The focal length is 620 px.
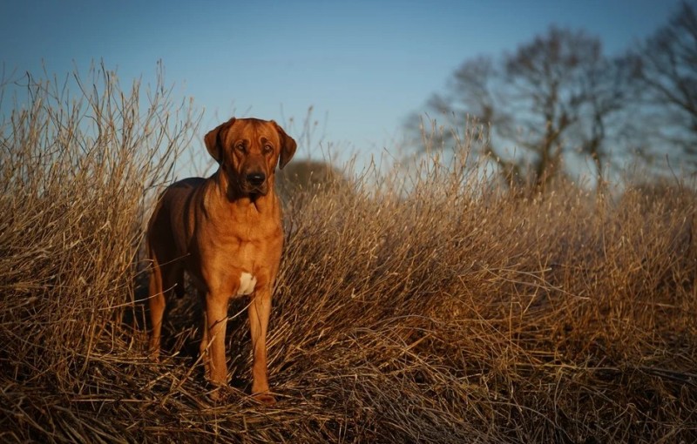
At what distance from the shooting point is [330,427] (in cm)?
336

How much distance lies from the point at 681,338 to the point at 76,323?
4.39 m

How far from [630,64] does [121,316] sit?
17.0 meters

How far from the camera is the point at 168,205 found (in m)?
4.45

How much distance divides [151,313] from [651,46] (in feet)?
51.8

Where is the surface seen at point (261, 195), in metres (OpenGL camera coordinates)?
(-0.51, 0.16, -3.61)

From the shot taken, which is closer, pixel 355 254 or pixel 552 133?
pixel 355 254

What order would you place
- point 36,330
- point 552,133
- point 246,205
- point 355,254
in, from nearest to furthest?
1. point 36,330
2. point 246,205
3. point 355,254
4. point 552,133

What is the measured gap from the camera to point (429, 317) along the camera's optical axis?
4203 mm

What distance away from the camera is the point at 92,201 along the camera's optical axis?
3490mm

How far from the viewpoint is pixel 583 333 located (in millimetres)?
4844

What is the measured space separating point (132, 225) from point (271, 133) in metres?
1.07

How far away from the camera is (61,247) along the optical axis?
3.26m

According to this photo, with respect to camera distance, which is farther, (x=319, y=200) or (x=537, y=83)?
(x=537, y=83)

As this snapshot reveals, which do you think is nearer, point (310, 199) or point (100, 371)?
point (100, 371)

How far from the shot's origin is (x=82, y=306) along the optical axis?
3213 mm

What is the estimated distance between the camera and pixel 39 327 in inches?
121

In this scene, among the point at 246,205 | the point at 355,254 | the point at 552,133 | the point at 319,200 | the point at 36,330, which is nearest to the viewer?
the point at 36,330

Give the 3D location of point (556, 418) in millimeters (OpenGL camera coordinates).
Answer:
(1215, -1149, -3607)

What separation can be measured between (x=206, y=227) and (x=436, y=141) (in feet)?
6.82

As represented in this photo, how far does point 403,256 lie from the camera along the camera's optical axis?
14.1ft

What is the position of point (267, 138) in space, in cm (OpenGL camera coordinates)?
(-49, 50, -372)

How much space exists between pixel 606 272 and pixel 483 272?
1.36m
